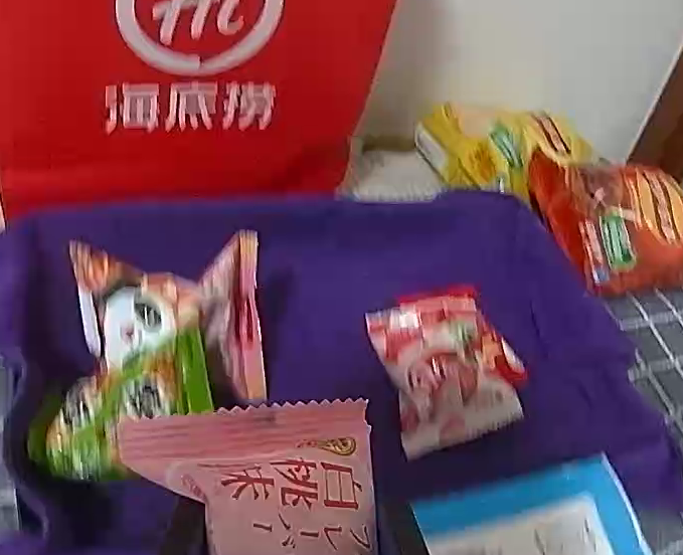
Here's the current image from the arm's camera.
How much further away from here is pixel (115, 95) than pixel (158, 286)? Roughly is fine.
The extra depth of pixel (115, 95) over pixel (158, 286) is 5 cm.
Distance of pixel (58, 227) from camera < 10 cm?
No.
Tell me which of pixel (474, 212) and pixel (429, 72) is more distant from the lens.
Of the two, pixel (474, 212) and pixel (429, 72), the farther is pixel (429, 72).
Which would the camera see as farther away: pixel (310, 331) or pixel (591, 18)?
Comparing how far pixel (310, 331) and pixel (591, 18) are from the camera, the farther is pixel (591, 18).
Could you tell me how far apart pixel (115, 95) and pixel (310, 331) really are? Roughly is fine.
The distance from pixel (115, 95) to pixel (310, 331) is 17 cm.
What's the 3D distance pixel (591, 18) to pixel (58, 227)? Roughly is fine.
Straight-line distance, pixel (591, 18) to pixel (58, 227): 52 cm.
